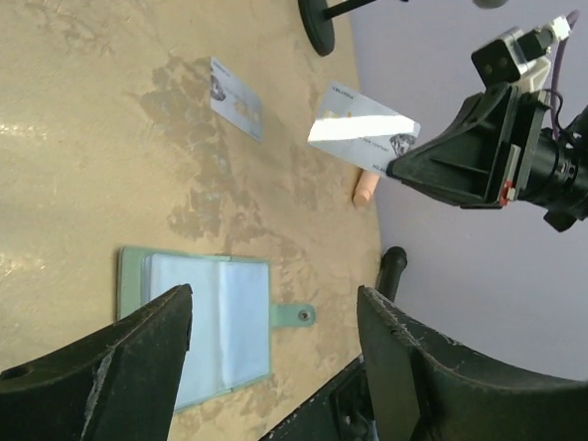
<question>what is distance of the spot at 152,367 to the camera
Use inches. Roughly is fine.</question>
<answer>4 inches</answer>
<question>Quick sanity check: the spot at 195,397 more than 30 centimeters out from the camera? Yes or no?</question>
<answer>no</answer>
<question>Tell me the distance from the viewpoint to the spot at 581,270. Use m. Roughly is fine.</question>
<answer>0.66 meters</answer>
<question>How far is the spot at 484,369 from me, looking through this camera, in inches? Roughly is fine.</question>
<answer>3 inches</answer>
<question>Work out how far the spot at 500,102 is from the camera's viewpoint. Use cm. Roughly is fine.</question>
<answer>31 centimeters</answer>
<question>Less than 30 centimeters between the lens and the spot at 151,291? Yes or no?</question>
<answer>yes</answer>
